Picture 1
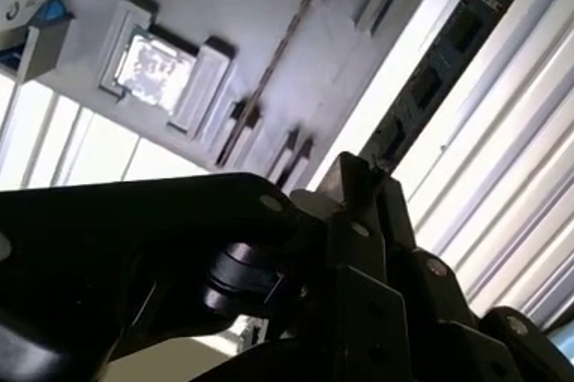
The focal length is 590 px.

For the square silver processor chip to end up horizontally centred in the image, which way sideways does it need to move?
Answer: right
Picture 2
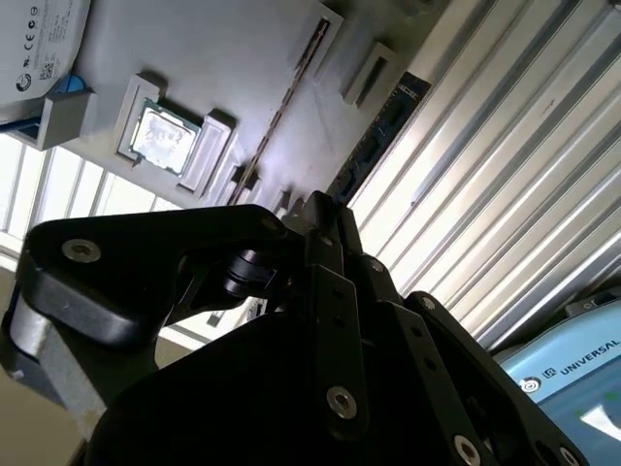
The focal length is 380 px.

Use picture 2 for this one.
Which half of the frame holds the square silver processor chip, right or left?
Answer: left
